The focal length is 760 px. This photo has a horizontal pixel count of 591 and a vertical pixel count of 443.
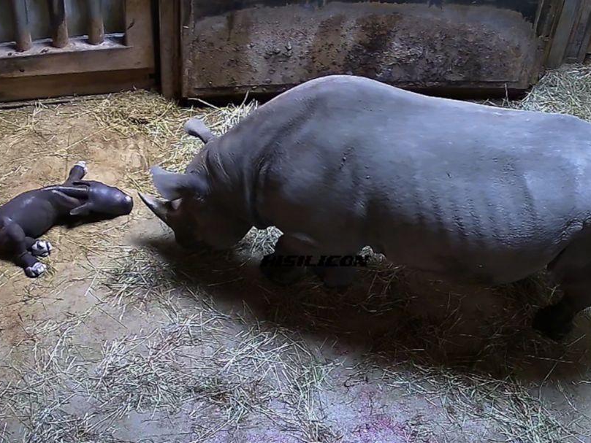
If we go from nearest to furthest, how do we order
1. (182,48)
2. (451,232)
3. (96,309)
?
(451,232) → (96,309) → (182,48)

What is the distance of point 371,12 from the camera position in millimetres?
4235

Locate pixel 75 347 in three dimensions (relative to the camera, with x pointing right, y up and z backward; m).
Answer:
(-0.88, -0.50, -3.05)

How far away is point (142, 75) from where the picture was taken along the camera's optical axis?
448cm

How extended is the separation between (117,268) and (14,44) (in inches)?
60.8

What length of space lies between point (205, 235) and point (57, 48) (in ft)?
5.20

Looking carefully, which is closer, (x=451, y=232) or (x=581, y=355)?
(x=451, y=232)

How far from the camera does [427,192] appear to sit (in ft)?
8.87

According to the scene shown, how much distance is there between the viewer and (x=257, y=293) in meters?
3.35

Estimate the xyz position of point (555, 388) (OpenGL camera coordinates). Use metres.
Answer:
(1.06, -0.68, -3.09)

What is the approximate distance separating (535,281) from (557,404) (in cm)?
65

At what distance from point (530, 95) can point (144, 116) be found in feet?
7.88

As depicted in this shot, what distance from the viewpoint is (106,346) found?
3.07 metres

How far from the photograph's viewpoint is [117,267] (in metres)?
3.41

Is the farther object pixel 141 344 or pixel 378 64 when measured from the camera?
pixel 378 64

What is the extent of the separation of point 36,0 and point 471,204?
2655 mm

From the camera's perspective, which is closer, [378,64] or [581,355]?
[581,355]

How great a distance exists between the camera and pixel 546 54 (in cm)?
491

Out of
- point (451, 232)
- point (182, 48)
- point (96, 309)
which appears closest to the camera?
point (451, 232)

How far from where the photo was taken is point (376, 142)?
9.04 feet

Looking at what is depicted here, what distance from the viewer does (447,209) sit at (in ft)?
8.87

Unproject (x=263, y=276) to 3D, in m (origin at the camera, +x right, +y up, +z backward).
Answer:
(-0.14, -0.25, -3.42)

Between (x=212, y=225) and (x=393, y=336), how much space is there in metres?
0.90
